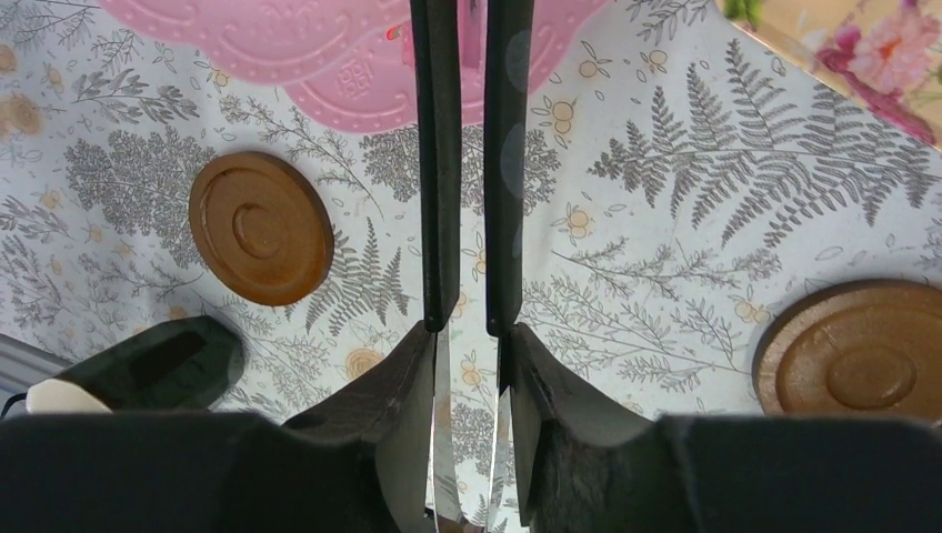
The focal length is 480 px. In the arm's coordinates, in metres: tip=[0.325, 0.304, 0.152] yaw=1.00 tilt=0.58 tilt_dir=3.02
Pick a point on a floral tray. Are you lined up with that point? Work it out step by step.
Floral tray: pixel (861, 41)
Where the gripper would land: (545, 218)
Offset right in the image: about 0.136 m
Offset up in the image: about 0.090 m
Image right, in the arm's axes = (cos(yaw), sin(yaw)) = (cos(1.00), sin(1.00)) = (0.540, 0.841)
Image up, in the arm's axes = (-sin(yaw), cos(yaw)) = (-0.841, 0.540)
Move = offset right * image right + offset up * image up = 0.136 * (0.540, 0.841) + 0.090 * (-0.841, 0.540) = (-0.002, 0.163) m
New position = tip + move = (0.325, 0.304) + (-0.002, 0.163) = (0.323, 0.467) m
Distance to move = sqrt((-0.002)^2 + 0.163^2) = 0.163 m
Lined up (within 0.02 m)? 0.163 >= 0.02, so no
